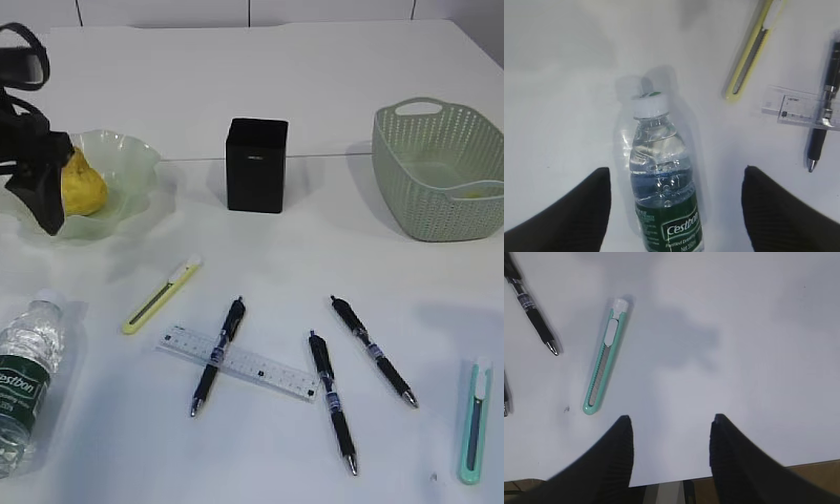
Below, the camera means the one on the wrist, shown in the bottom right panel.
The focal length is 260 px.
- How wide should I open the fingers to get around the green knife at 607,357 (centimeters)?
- About 1.5 centimeters across.
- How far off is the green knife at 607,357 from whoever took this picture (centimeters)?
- Depth: 27.2 centimeters.
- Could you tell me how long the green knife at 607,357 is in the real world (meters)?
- I'd say 0.127 meters.
